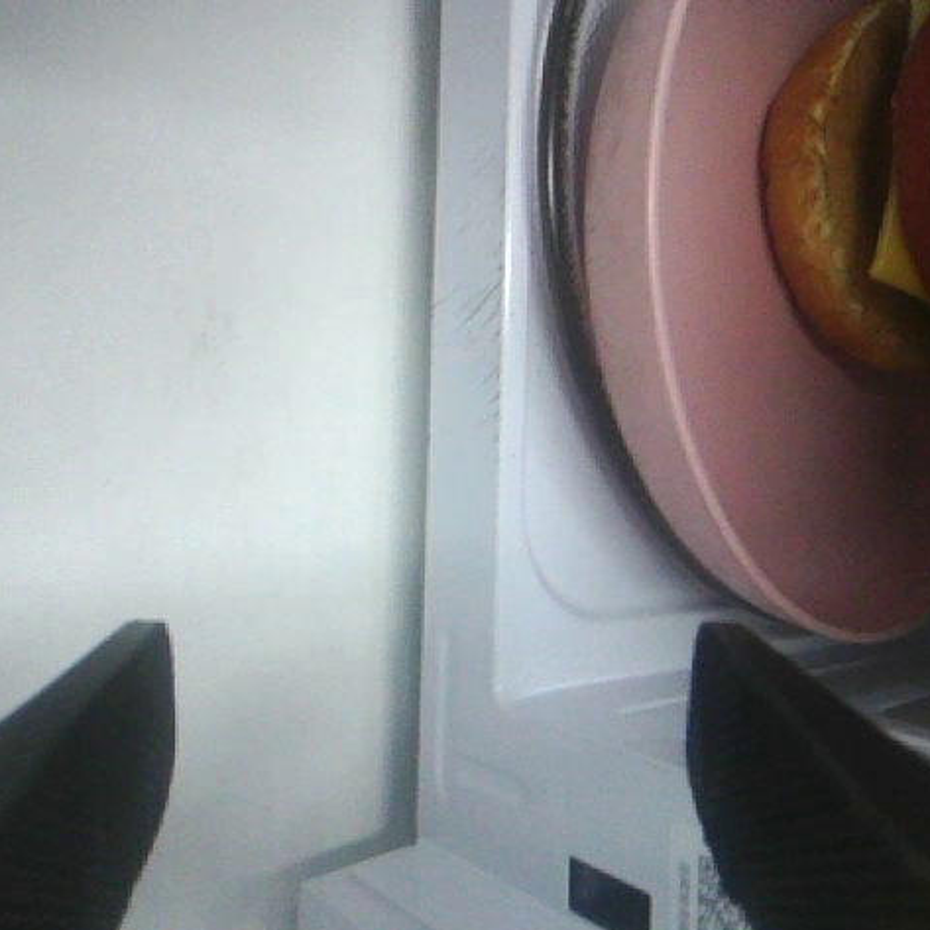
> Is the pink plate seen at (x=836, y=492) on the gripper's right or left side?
Right
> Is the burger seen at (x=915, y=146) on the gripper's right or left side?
Right
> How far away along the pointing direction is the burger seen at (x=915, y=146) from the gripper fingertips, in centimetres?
About 14.7 centimetres
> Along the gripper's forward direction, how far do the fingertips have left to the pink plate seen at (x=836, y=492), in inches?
About 6.5 inches
